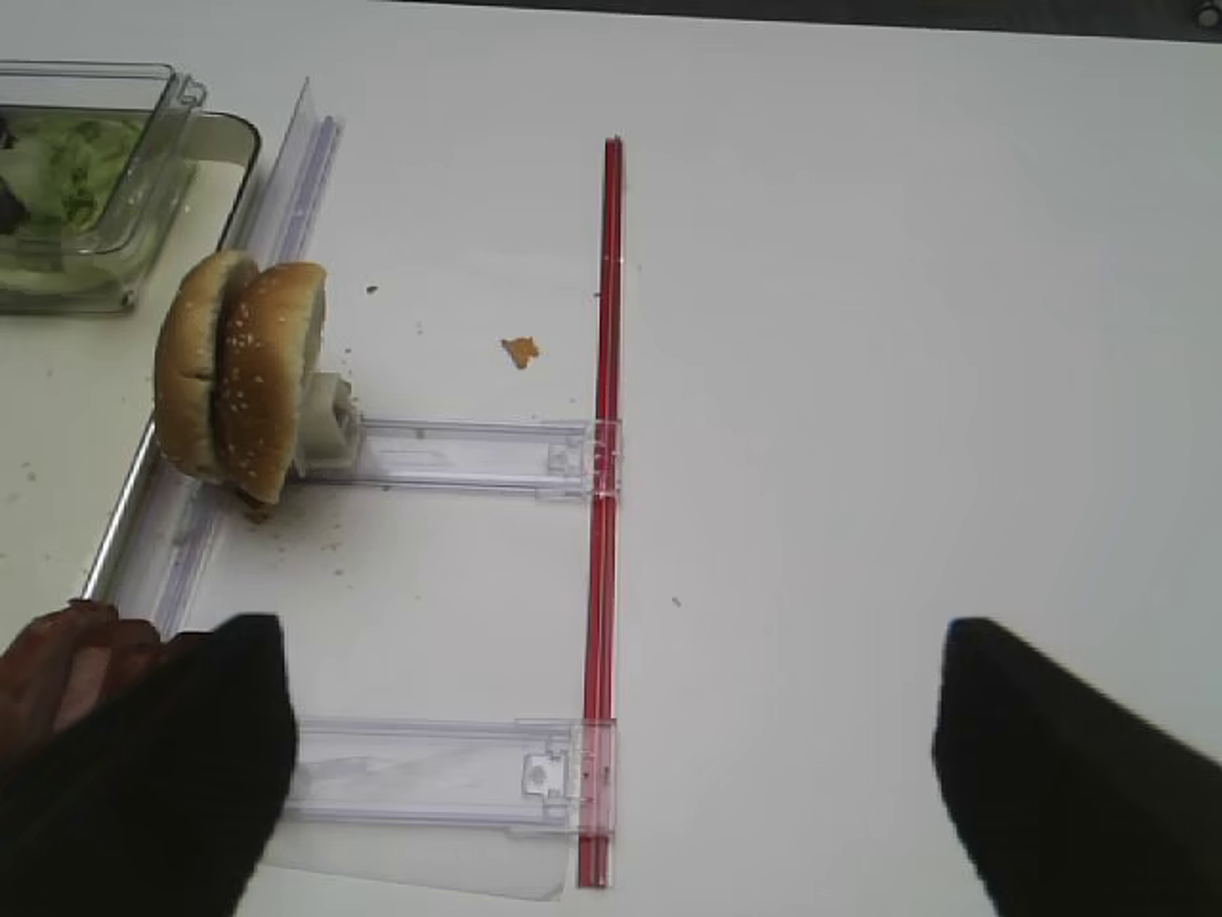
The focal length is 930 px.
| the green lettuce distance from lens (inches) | 18.2 |
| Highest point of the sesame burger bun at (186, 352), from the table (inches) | 3.8 |
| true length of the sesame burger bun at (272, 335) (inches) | 3.3 |
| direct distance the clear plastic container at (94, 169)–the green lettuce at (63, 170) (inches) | 0.6 |
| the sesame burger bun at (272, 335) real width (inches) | 1.2 |
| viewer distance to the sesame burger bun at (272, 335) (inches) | 12.7 |
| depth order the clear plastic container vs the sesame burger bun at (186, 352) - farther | clear plastic container |
